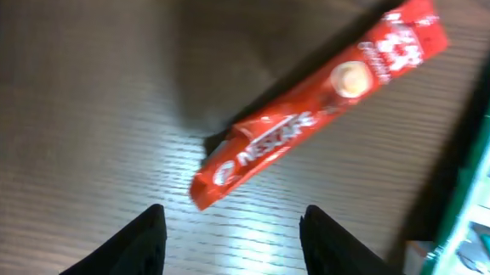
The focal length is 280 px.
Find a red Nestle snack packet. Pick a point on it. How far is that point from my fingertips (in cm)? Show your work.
Where the fingertips would meet: at (227, 220), depth ≈ 9.5 cm
Red Nestle snack packet: at (314, 109), depth ≈ 13.8 cm
Forward = object depth − fingertip depth = 13.8 − 9.5 = 4.3 cm
Right of the fingertips ≈ 4.3 cm
Down from the fingertips ≈ -4.1 cm
Total distance = √(forward² + right² + down²) = √(4.3² + 4.3² + (-4.1)²) = 7.3 cm
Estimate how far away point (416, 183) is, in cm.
16.3
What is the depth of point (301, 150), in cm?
15.9
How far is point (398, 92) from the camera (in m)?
0.151
